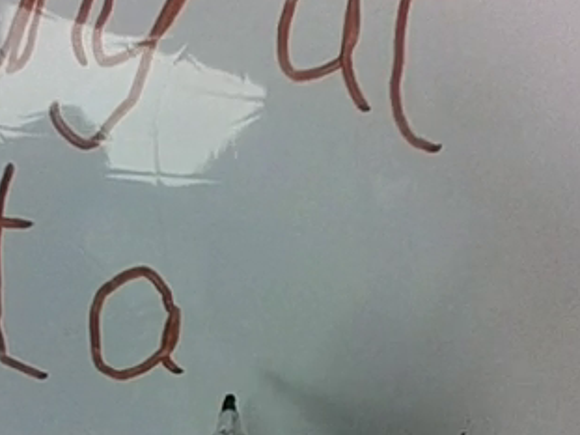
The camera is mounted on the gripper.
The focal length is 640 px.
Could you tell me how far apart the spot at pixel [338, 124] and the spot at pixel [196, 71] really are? 36 mm
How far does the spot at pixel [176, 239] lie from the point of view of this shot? 160 mm
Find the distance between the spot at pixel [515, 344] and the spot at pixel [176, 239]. 93 mm
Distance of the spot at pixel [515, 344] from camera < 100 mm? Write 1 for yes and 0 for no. 0
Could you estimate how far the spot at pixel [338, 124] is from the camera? 154 mm
